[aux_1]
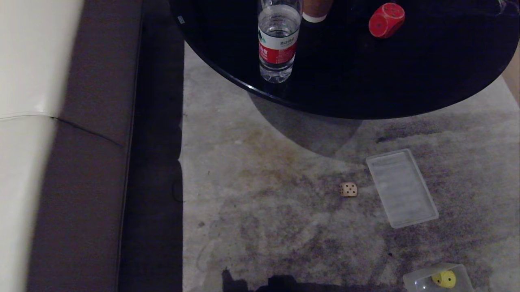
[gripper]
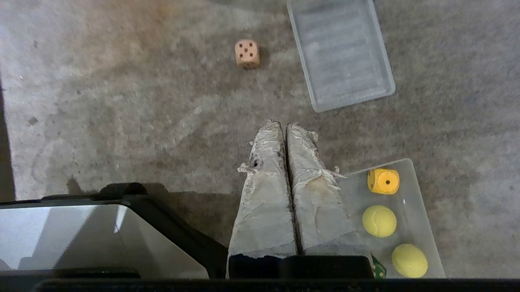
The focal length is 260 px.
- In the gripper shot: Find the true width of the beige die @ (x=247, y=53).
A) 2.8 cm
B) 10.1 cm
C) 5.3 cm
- C
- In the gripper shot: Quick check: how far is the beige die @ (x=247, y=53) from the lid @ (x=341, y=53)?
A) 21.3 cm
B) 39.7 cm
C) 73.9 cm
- A
